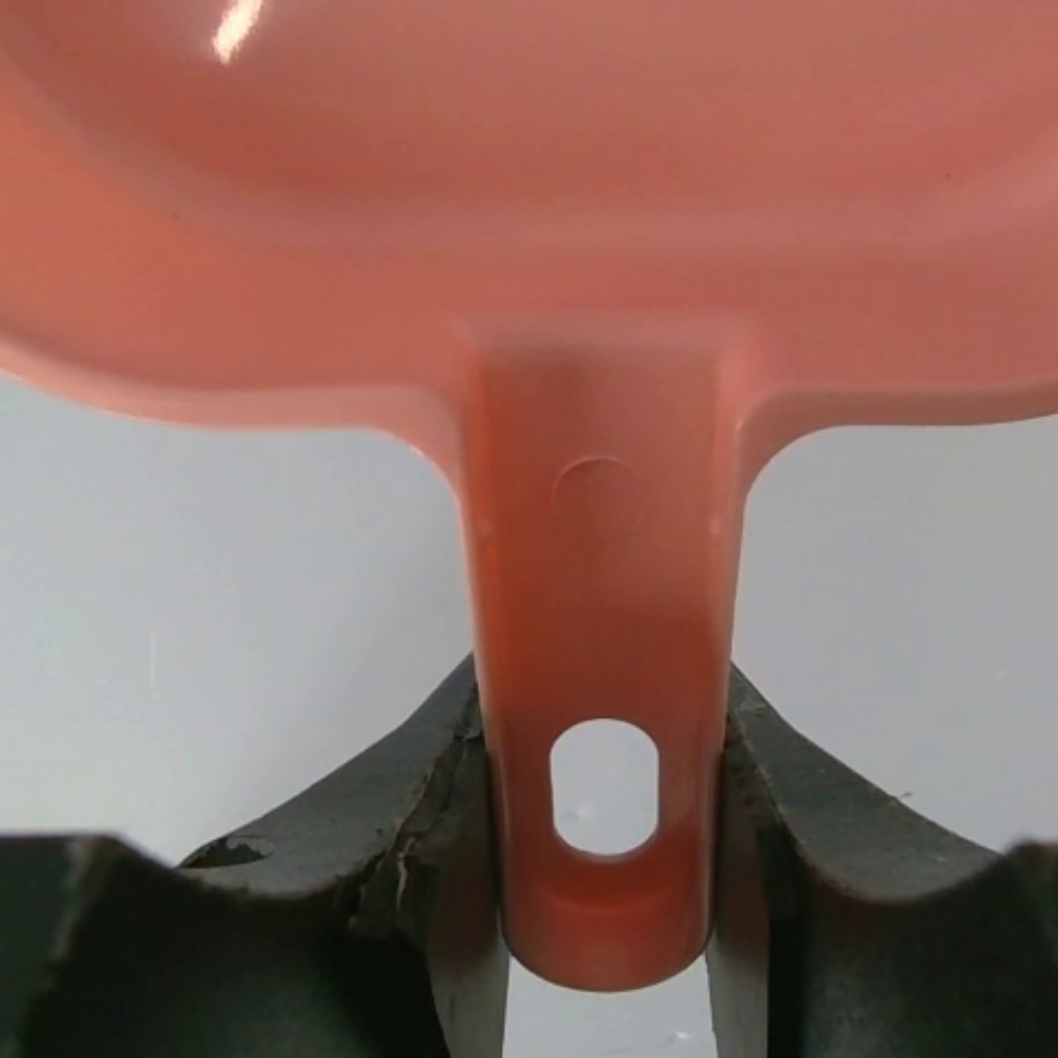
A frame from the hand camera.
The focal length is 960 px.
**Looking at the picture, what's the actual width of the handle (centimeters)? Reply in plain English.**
Approximately 2.6 cm.

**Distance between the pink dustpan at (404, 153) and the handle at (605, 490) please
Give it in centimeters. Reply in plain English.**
roughly 4.6 cm

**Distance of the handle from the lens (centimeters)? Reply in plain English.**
Maybe 9.3 cm.

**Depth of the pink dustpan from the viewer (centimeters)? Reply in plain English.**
Depth: 10.5 cm.

